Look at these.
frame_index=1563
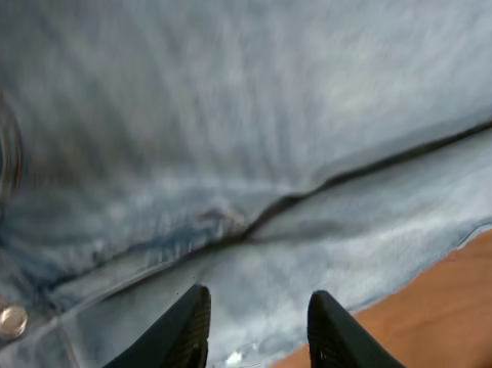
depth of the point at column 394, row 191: 30 centimetres
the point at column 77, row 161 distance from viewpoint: 22 centimetres
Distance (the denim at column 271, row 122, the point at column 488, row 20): 21 centimetres
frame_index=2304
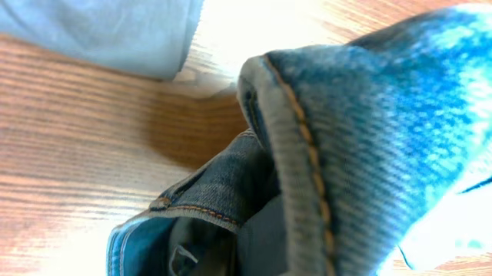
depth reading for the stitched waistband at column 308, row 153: 6 centimetres
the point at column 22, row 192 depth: 21 centimetres
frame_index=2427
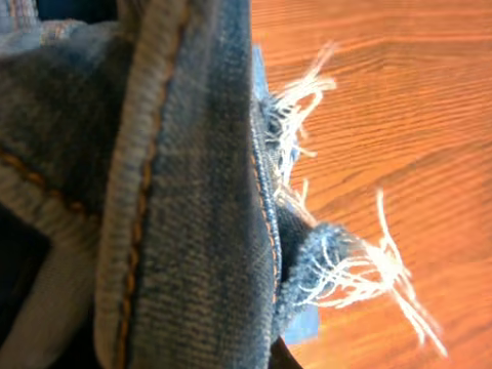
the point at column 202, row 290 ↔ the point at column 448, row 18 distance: 37 centimetres
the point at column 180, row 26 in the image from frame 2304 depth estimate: 19 centimetres
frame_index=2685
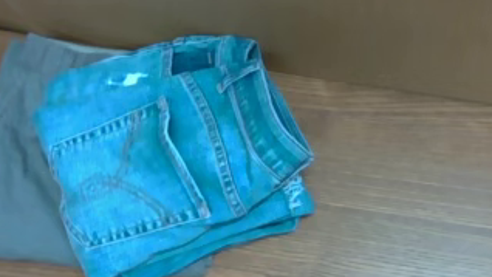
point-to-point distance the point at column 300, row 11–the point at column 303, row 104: 14 centimetres
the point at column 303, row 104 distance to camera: 63 centimetres
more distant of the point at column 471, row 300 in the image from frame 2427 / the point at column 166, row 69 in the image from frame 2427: The point at column 471, row 300 in the image from frame 2427
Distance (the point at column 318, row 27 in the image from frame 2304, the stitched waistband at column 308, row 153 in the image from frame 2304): 26 centimetres
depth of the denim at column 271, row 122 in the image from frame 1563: 24 centimetres
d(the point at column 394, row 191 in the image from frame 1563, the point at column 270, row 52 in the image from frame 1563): 18 centimetres
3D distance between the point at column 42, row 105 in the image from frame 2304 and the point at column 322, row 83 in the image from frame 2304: 24 centimetres
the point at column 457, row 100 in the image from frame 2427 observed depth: 34 centimetres
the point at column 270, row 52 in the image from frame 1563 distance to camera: 22 centimetres
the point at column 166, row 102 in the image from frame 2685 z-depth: 54 centimetres
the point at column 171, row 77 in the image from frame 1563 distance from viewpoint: 21 centimetres
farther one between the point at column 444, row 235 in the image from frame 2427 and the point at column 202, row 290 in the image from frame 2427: The point at column 444, row 235 in the image from frame 2427
